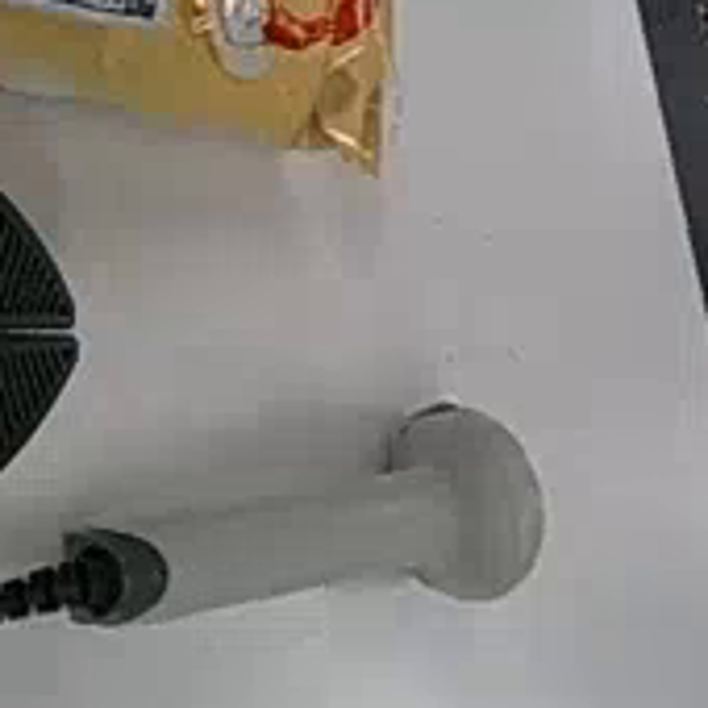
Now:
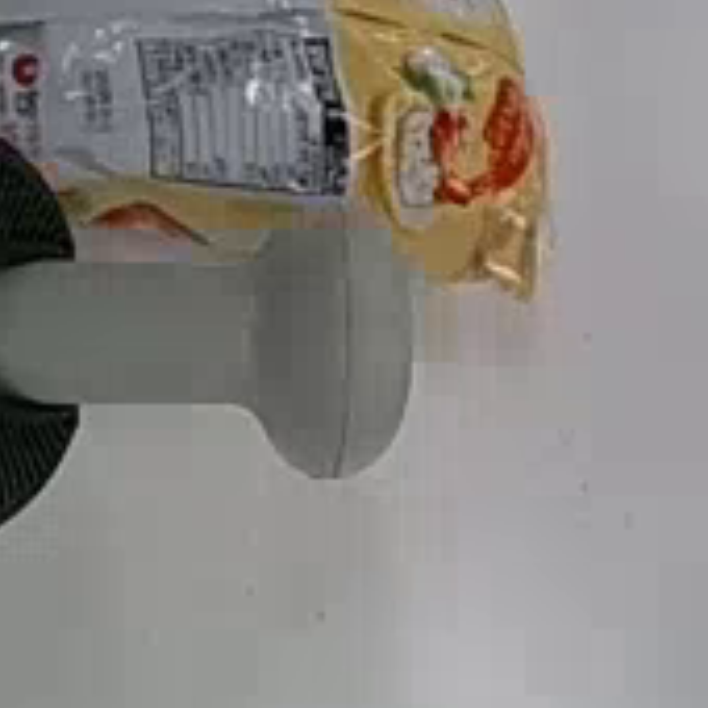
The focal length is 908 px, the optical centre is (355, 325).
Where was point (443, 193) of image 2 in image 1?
[274, 32]
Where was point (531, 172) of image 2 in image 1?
[375, 25]
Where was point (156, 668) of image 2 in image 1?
out of view
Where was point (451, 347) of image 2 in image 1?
[287, 227]
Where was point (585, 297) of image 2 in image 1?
[433, 183]
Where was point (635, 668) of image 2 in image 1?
hidden
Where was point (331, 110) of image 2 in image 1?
out of view
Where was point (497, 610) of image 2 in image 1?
hidden
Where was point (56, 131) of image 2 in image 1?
out of view
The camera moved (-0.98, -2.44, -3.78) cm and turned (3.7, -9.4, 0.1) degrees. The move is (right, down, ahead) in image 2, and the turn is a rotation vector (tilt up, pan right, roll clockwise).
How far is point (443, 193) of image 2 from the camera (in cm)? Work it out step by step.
Match in image 1: (274, 32)
Lens distortion: small
Corrected for the turn = (274, 32) rotated by (-3.7, 9.4, -0.1) degrees = (423, 96)
Parallax in y = 96 - 193 = -97 px
Pixels from centre = 96 - 325 = -229 px
Depth = (focal length * move down - pixels from centre * move ahead) / parallax = (908 * (-2.44) - (-229) * (-3.78)) / (-97) = (-2215.52 - 865.62) / (-97) = -3081.14 / (-97) = 31.8 cm
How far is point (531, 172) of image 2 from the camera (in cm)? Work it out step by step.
Match in image 1: (375, 25)
Lens distortion: small
Corrected for the turn = (375, 25) rotated by (-3.7, 9.4, -0.1) degrees = (524, 84)
Parallax in y = 84 - 172 = -88 px
Pixels from centre = 84 - 325 = -241 px
Depth = (focal length * move down - pixels from centre * move ahead) / parallax = (908 * (-2.44) - (-241) * (-3.78)) / (-88) = (-2215.52 - 910.98) / (-88) = -3126.5 / (-88) = 35.5 cm
